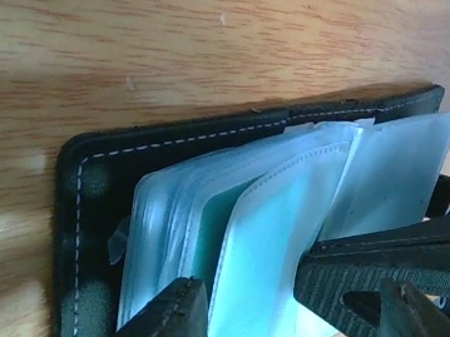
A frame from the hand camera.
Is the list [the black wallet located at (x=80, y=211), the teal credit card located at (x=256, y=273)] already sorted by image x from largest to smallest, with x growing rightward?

no

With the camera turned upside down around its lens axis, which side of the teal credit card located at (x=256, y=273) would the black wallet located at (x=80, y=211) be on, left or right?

right

